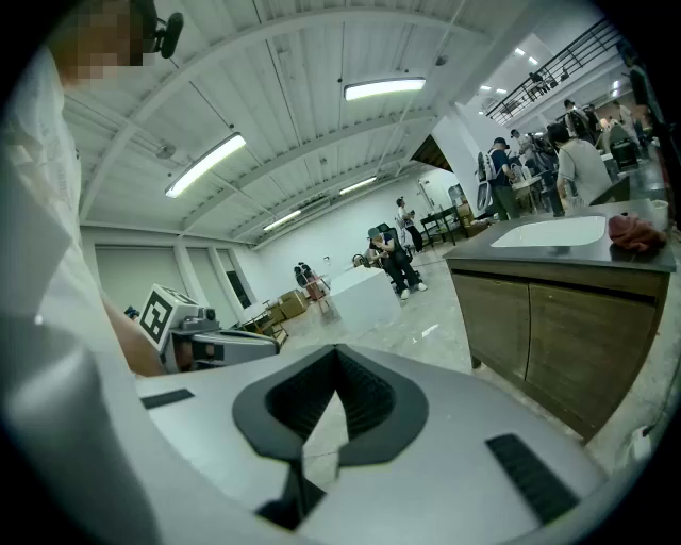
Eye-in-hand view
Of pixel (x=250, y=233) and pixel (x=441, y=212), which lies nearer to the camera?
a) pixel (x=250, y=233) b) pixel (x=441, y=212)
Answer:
b
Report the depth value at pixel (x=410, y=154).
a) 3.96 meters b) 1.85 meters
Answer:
a
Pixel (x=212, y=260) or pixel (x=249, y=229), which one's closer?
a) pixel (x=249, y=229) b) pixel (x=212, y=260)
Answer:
b
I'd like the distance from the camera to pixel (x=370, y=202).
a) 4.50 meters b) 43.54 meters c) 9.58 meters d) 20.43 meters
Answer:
a
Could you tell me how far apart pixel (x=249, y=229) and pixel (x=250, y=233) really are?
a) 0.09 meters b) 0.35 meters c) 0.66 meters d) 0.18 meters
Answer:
b
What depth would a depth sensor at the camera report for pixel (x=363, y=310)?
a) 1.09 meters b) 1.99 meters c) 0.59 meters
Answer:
b
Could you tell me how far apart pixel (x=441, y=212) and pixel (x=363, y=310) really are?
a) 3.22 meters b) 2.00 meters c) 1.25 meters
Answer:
a
